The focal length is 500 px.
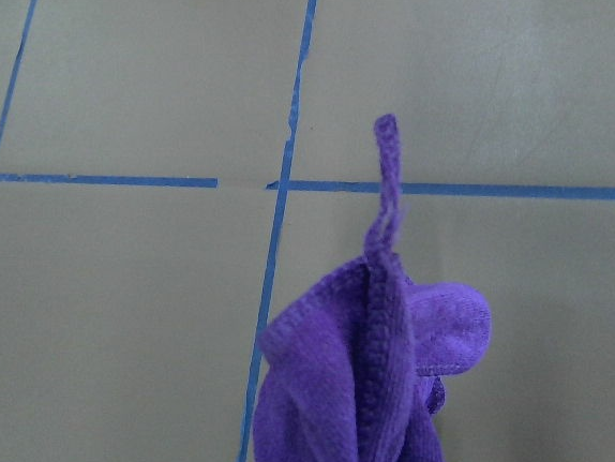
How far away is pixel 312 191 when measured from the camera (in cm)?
46.4

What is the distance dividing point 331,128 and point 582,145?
21.3cm

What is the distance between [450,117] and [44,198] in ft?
1.49

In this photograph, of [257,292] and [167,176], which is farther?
[167,176]

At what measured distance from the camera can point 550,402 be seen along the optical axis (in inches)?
14.25

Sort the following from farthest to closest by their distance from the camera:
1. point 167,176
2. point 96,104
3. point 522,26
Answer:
point 96,104
point 167,176
point 522,26

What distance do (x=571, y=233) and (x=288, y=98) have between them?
0.929ft

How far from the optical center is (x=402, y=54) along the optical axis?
1.523ft

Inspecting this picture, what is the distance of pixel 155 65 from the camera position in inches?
22.07

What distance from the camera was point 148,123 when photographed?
54.5cm

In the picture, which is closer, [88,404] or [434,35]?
[434,35]

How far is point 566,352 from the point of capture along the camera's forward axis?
0.37 metres

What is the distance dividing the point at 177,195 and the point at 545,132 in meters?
0.35

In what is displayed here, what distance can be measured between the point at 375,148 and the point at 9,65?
20.05 inches

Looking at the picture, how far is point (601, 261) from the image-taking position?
37.2cm

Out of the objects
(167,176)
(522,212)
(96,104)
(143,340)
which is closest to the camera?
(522,212)

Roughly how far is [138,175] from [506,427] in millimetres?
423

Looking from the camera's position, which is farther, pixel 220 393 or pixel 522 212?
pixel 220 393

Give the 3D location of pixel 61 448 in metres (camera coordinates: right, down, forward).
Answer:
(-0.243, 0.215, 0.490)

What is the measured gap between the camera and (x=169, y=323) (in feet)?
1.58

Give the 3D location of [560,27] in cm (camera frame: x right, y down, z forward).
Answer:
(21.6, -17.4, 42.1)

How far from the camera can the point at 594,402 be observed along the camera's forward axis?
353mm

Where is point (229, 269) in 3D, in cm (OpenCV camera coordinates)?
(-7.4, 3.7, 47.3)
